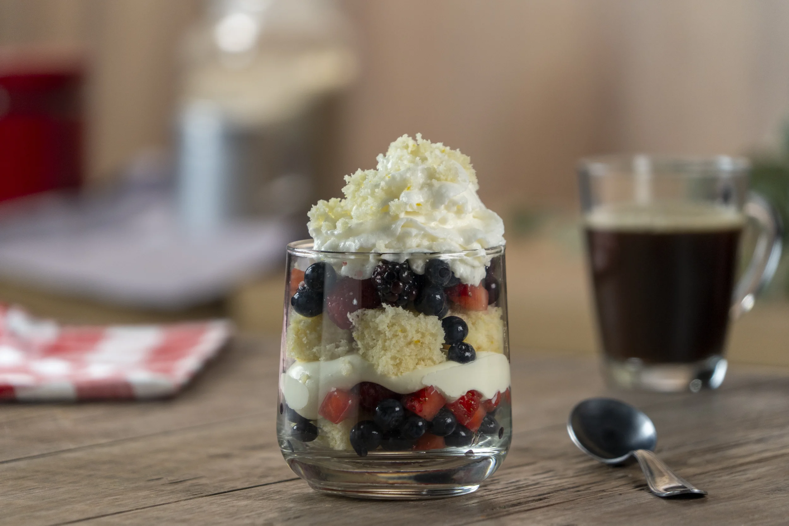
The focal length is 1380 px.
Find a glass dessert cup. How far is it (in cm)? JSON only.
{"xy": [395, 370], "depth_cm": 46.7}
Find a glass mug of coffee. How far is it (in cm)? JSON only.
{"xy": [671, 264], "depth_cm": 67.8}
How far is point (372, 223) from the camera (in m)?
0.480
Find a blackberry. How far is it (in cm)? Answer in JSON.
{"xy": [394, 283], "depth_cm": 46.3}
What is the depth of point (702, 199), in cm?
68.5
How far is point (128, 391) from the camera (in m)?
0.649
